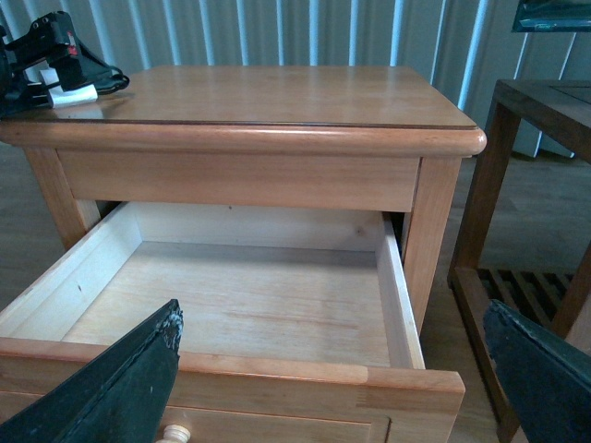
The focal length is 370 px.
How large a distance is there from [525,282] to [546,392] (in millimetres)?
932

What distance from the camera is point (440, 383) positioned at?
8.43 inches

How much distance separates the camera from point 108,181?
0.40 m

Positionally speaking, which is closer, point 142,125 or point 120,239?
point 142,125

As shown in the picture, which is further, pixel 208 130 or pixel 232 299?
pixel 232 299

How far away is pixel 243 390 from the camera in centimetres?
23.1

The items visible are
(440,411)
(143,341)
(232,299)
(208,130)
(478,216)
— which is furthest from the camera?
(478,216)

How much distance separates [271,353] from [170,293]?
6.11 inches

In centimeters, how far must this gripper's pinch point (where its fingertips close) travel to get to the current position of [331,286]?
35.3

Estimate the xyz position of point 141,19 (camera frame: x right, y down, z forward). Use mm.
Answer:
(-643, -859, 1515)

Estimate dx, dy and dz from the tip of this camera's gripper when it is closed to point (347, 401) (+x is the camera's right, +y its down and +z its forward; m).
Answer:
(0.024, 0.086, 0.125)

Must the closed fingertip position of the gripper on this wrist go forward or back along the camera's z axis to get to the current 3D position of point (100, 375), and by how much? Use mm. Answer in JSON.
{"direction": "back", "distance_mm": 31}

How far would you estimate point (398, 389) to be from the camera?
21.4 centimetres

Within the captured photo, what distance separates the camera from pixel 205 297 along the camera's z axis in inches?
17.17

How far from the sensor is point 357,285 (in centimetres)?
44.8

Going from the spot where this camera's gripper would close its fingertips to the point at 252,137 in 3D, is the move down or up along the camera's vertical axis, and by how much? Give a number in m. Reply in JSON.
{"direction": "up", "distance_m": 0.105}

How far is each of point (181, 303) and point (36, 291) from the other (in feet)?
0.47

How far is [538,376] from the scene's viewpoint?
80 mm

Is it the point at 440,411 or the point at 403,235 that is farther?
the point at 403,235

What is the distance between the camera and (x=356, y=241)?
1.628ft

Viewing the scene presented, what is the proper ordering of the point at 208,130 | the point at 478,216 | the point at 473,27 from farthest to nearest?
the point at 473,27 → the point at 478,216 → the point at 208,130

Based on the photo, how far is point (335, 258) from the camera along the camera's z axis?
492 mm

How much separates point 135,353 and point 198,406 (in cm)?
19.6

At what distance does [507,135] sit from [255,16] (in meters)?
1.19

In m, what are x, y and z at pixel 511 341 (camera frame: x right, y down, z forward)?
(0.052, 0.028, 0.088)

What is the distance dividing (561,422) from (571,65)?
6.043 ft

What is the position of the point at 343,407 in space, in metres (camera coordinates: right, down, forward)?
(0.029, 0.114, 0.229)
